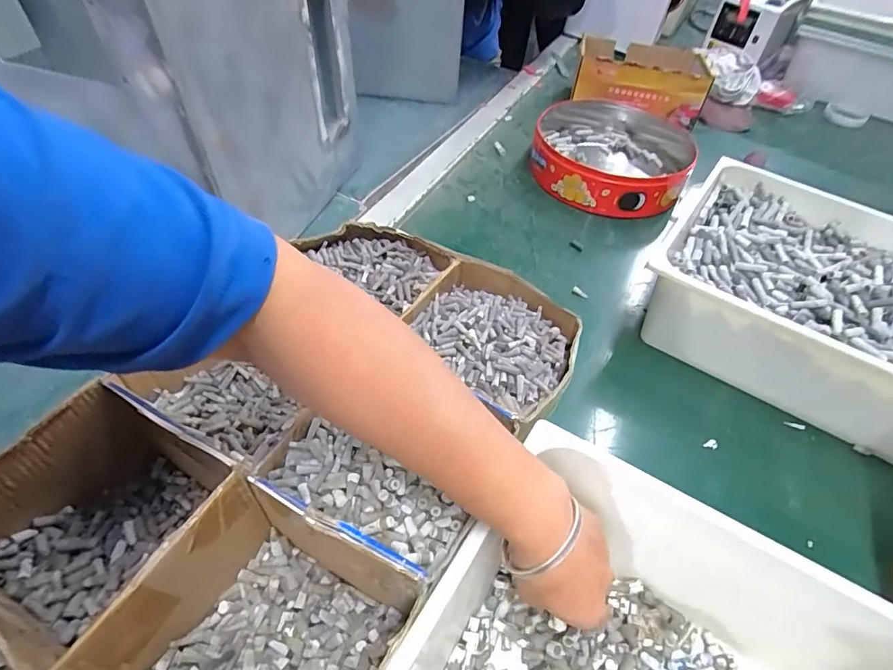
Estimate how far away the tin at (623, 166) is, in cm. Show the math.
Edge pixels: (529, 158), (697, 158)
Actual size ~ 27.4 cm
Apparent size = 697 - 529 = 168 px
Focal length ~ 490 px
Depth = focal length * actual size / apparent size = 490 * 27.4 / 168 = 79.9 cm
